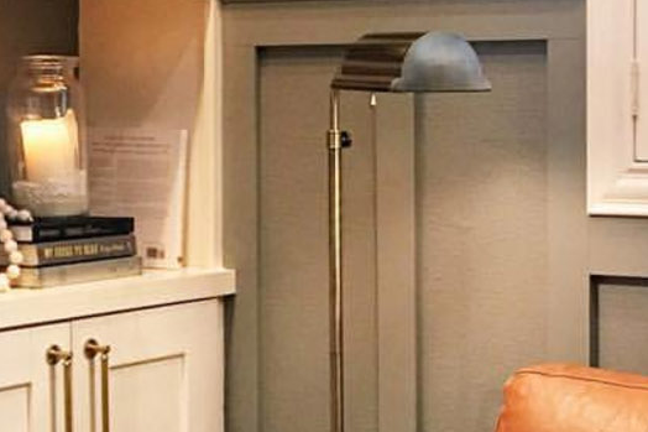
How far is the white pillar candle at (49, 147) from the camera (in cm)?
256.8
